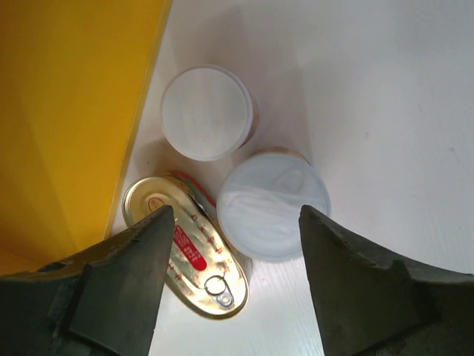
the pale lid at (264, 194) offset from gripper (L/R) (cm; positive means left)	-2
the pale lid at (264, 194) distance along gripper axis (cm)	3
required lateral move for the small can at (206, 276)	left
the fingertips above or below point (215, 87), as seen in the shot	below
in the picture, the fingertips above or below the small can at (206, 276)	above
